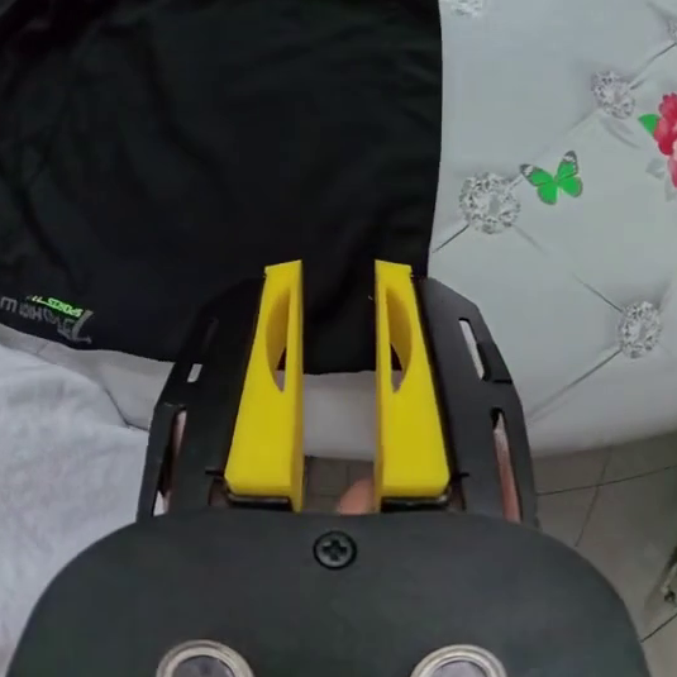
The distance from the camera to pixel (x=198, y=127) is 17 cm.
Looking through the camera, pixel (x=143, y=341) is about 19 cm away.
The range from the camera to pixel (x=114, y=80) is 17 cm.
Pixel (x=134, y=124) and pixel (x=456, y=200) sit about 20 cm from each other.
The camera sees pixel (x=557, y=311) at a depth of 16 cm.
From the viewpoint of this photo, pixel (x=215, y=198) is 17 cm away.
Pixel (x=456, y=200) appears at a camera distance of 16 cm.
Along the camera's viewing axis, pixel (x=134, y=124) is 17 cm out.
